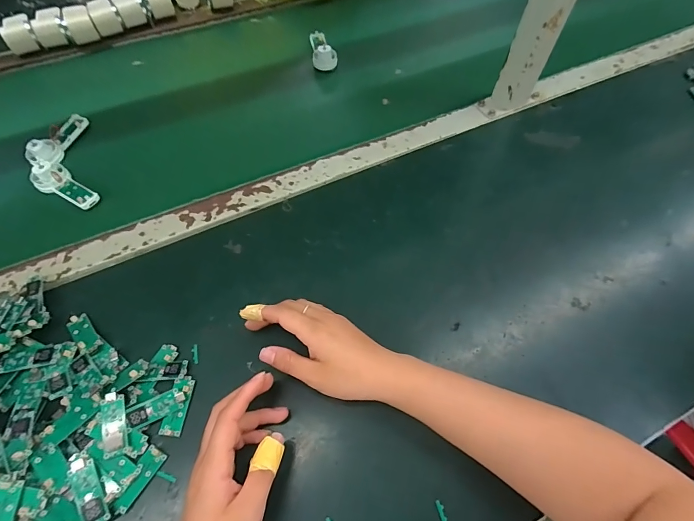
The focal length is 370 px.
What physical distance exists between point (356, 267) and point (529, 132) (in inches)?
13.28

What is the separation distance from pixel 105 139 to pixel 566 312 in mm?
643

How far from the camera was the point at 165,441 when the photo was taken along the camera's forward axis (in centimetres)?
32.6

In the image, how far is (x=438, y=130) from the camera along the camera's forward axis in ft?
1.728

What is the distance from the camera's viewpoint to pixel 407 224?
44.5 cm

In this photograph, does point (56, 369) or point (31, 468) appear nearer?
point (31, 468)

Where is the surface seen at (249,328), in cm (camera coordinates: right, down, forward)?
(-9.6, 6.6, 36.2)

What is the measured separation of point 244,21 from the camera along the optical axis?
704 millimetres

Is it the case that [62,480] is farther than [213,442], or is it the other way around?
[62,480]

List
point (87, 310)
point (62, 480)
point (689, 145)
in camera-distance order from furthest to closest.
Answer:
1. point (689, 145)
2. point (87, 310)
3. point (62, 480)

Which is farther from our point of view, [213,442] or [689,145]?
[689,145]

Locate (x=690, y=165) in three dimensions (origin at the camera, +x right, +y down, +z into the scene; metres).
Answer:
(0.467, -0.130, 0.502)

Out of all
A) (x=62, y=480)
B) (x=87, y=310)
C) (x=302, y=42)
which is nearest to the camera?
(x=62, y=480)

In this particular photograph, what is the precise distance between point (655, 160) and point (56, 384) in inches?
29.90

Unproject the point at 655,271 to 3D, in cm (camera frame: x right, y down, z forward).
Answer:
(35.3, 1.2, 42.2)

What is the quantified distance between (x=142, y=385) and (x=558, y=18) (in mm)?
613

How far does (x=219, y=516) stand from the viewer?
0.248 m

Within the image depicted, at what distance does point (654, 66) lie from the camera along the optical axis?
1.988 ft

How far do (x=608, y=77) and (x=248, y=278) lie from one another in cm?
64.8

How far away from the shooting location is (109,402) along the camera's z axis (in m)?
0.324

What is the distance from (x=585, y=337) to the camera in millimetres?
383

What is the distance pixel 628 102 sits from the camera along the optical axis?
1.853 ft

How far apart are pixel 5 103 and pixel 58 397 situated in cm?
57.2
